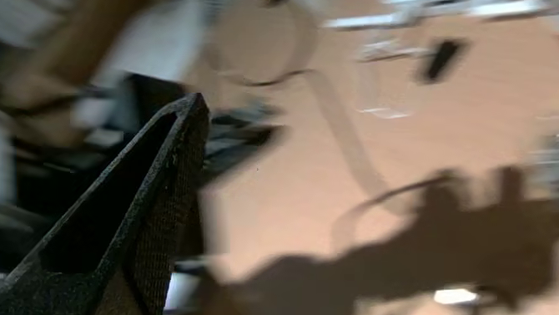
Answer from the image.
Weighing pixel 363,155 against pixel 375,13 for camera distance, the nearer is pixel 363,155.
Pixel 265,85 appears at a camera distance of 884 millimetres.
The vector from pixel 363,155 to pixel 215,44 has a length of 630 millimetres.
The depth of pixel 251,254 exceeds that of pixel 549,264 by 294 millimetres.
